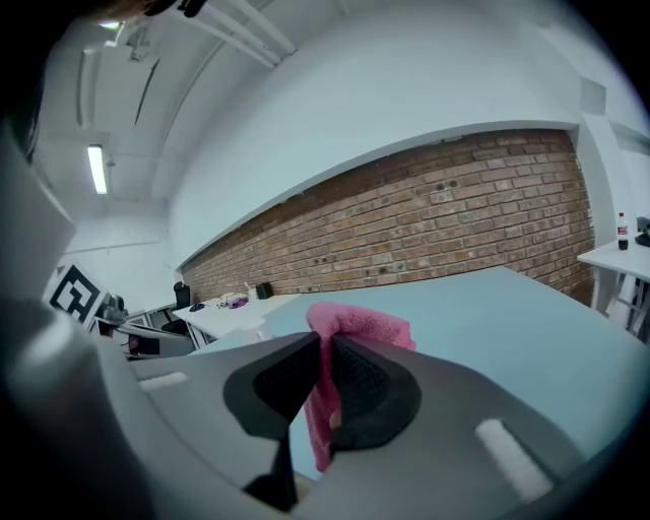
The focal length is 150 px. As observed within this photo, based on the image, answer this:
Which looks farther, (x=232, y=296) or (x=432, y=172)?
(x=232, y=296)

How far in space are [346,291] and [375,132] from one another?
83.6 cm

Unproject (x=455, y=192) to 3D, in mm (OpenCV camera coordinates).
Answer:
(602, -318, 567)

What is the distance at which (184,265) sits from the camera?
2.616 m

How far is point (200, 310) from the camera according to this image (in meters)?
1.209

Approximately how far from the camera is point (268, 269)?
121.0 centimetres

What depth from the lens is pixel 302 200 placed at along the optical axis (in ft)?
3.172

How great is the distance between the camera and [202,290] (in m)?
2.148

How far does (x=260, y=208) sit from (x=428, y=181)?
1.044 meters

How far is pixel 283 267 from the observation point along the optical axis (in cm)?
112.2

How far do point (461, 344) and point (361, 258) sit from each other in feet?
2.096

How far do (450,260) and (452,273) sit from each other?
6.6cm

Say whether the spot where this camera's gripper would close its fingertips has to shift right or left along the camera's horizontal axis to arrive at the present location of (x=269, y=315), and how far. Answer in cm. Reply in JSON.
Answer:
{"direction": "left", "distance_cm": 29.9}

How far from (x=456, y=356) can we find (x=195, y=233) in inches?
99.21

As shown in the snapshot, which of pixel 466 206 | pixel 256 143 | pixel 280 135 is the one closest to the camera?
pixel 466 206

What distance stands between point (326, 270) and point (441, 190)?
766 mm

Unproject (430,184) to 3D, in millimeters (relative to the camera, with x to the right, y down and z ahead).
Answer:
(493, -364, 618)

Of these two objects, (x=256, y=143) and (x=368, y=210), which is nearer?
(x=368, y=210)

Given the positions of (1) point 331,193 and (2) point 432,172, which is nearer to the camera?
(2) point 432,172

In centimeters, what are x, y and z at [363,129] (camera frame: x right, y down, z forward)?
(16.9, -62.6, 59.8)

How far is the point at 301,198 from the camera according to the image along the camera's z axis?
3.178ft

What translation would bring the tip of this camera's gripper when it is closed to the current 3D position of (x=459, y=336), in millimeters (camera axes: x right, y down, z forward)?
(303, 121, 155)

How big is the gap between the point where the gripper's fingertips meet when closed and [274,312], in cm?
77.6

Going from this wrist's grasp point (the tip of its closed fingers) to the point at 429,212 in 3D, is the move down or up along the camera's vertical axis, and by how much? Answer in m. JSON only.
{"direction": "up", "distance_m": 0.279}

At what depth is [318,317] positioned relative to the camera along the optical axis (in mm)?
111

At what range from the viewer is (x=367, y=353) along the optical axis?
72mm

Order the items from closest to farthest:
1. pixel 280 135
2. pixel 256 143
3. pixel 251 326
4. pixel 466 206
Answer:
pixel 251 326, pixel 466 206, pixel 280 135, pixel 256 143
